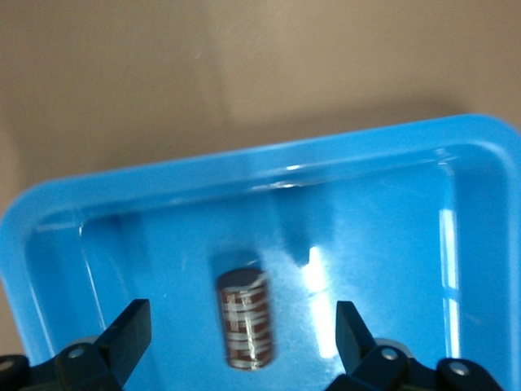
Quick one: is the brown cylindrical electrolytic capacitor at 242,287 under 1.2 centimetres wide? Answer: no
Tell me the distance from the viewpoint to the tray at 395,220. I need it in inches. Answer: The depth is 7.1 inches.
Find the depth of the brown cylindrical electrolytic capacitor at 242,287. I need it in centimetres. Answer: Its depth is about 15.2 centimetres.
